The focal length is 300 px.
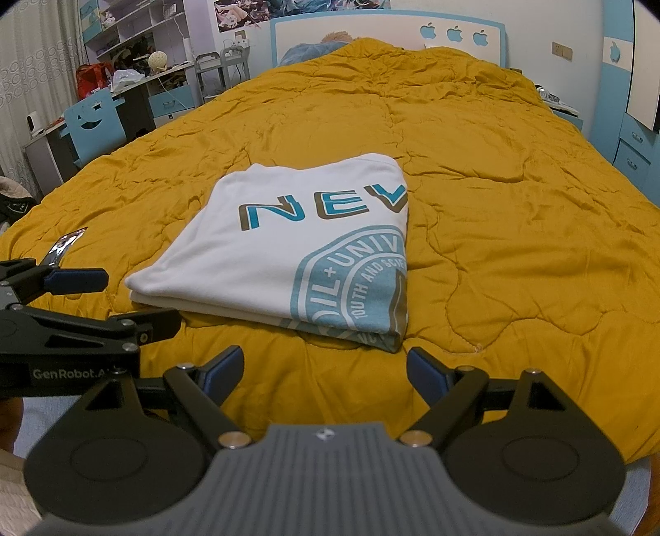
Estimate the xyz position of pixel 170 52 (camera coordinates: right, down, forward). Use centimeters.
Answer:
(-128.4, -183.5, 178.0)

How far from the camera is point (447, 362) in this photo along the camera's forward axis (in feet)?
0.662

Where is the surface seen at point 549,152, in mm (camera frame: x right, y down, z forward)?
(528, -292, 536)

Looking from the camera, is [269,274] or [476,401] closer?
[476,401]

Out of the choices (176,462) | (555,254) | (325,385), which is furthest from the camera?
(555,254)

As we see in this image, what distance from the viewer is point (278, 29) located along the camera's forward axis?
1.704 m

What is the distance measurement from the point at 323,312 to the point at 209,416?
15.8cm

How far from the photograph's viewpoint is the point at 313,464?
0.048m

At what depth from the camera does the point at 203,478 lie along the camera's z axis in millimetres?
43

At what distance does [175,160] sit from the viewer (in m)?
0.628

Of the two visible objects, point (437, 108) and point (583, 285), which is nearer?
point (583, 285)

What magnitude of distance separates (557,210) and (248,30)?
2458mm

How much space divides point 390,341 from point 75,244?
0.505 m

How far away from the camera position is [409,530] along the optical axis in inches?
1.27

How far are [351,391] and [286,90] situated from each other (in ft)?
4.301

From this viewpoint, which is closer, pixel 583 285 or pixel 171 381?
pixel 171 381

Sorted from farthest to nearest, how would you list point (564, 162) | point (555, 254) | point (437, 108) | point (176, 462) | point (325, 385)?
point (437, 108), point (564, 162), point (555, 254), point (325, 385), point (176, 462)

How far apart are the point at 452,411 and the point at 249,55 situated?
2587 millimetres

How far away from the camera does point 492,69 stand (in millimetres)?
1207

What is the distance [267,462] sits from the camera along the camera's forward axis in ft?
0.159

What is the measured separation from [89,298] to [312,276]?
0.279 metres

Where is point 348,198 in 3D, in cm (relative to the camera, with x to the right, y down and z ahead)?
(2.6, -9.3, 36.0)

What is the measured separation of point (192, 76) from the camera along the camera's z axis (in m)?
1.698
